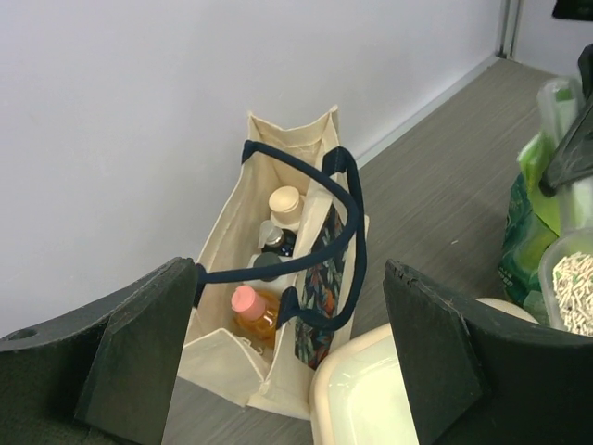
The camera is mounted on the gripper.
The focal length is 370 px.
depth of the surface at x=449, y=422: 8.8 centimeters
distance camera to the surface at x=58, y=320: 8.4 centimeters
the surface at x=95, y=214 depth (from camera): 52.2 centimeters
viewer distance to the surface at x=260, y=191: 50.8 centimeters
measured depth of the surface at x=160, y=293: 10.9 centimeters
range to the surface at x=274, y=387: 31.3 centimeters
